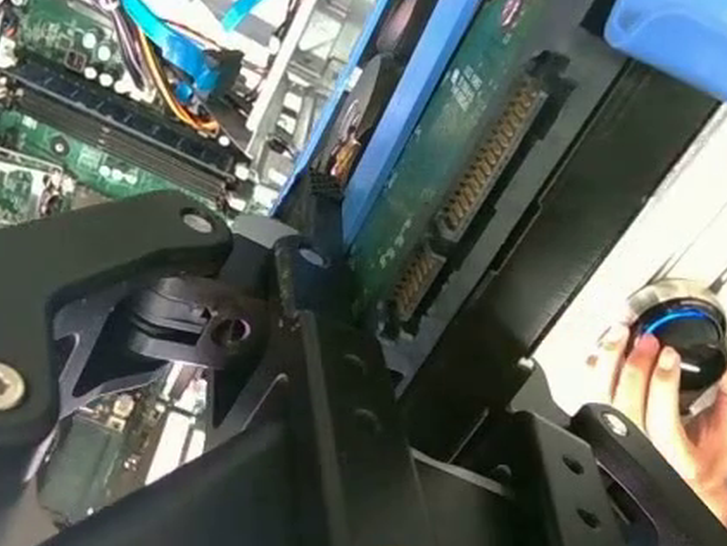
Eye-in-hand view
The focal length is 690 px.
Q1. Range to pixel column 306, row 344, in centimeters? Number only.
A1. 8.9

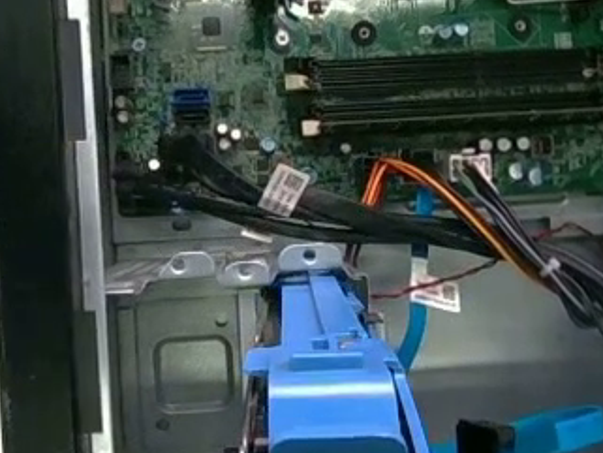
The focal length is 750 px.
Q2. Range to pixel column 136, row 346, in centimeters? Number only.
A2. 36.1

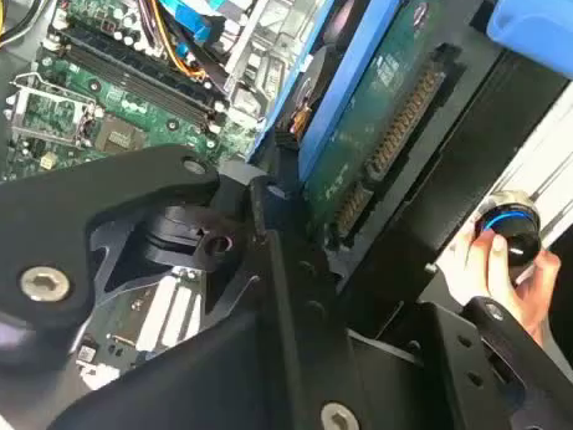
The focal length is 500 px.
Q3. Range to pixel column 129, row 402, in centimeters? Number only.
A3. 6.0

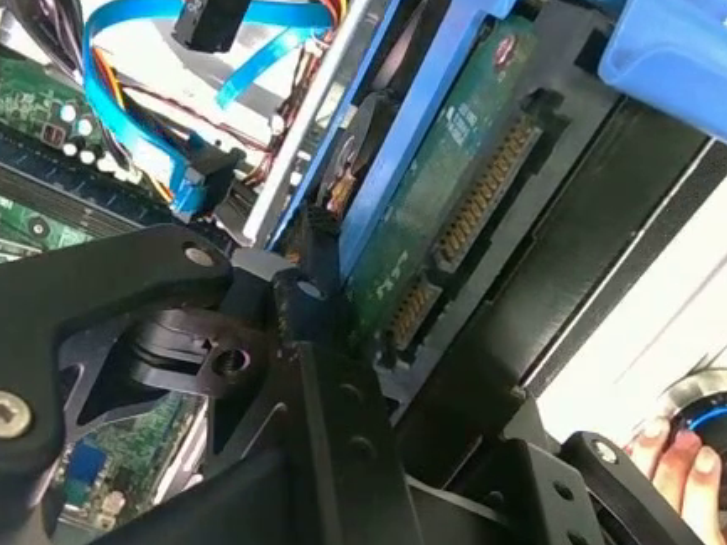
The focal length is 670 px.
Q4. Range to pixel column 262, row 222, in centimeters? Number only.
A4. 21.2

